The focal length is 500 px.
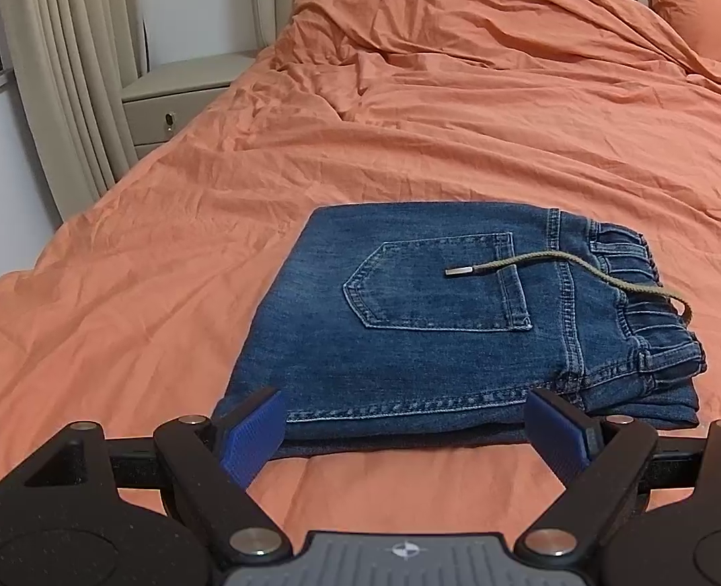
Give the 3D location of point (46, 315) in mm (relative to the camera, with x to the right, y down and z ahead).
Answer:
(-311, 23, 425)

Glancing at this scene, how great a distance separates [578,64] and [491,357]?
0.876 m

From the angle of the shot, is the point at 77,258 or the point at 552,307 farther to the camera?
the point at 77,258

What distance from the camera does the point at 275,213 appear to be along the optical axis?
1.764ft

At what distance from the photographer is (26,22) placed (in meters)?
0.907

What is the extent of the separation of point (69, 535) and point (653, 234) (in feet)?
1.780

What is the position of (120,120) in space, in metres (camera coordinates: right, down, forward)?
(-0.745, -0.518, 1.346)

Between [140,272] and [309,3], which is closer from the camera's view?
[140,272]

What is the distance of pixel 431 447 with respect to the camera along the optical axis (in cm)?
30.1

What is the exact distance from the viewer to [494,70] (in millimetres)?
847

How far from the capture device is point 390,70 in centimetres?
92.3

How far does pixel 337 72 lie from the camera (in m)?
0.947

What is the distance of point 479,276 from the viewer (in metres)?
0.379

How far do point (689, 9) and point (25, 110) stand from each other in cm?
179.5

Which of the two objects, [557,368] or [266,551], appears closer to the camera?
[266,551]

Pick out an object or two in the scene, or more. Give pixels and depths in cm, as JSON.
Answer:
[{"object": "nightstand", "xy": [179, 95], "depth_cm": 133.2}, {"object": "orange sheet", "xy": [537, 142], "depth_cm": 62.9}, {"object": "jeans", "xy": [457, 337], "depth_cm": 33.2}]

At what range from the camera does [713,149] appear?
1.958ft

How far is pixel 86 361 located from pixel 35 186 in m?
1.196
